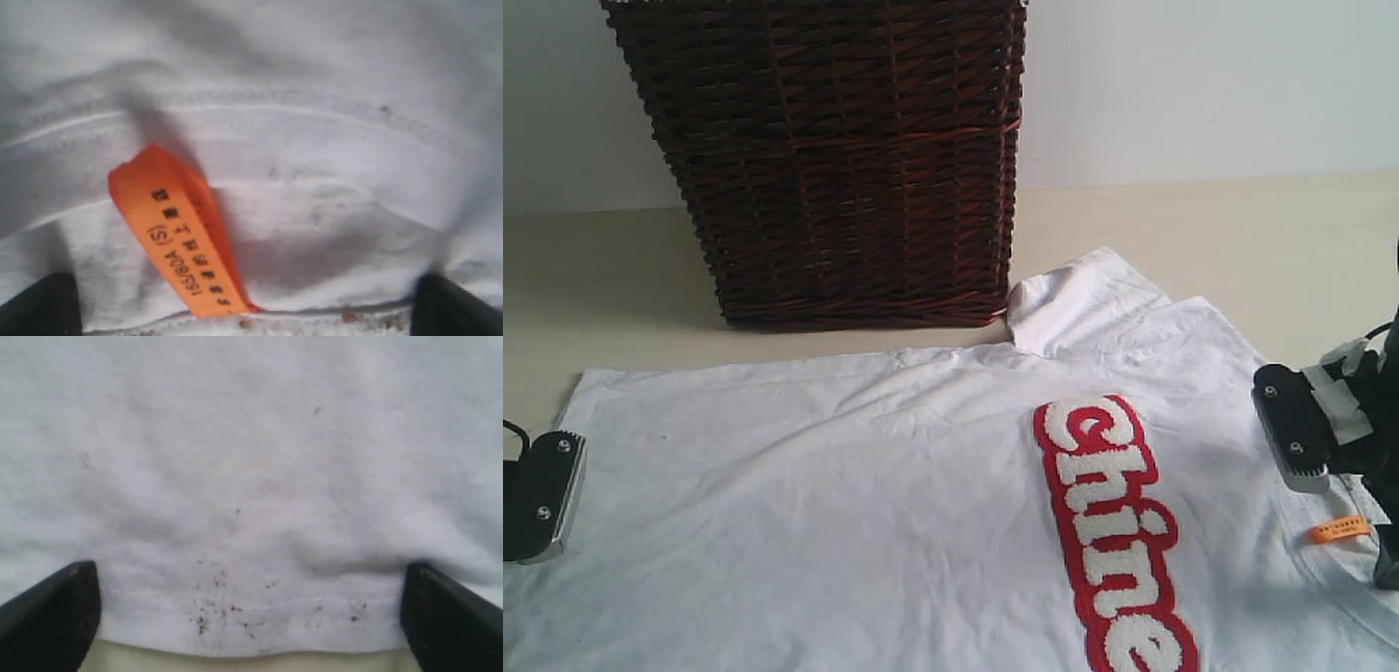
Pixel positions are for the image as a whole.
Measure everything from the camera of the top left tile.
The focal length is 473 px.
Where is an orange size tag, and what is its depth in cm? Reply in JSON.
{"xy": [186, 234], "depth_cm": 9.7}
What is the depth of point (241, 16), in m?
0.085
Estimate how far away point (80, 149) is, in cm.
9.4
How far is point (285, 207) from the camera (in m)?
0.106
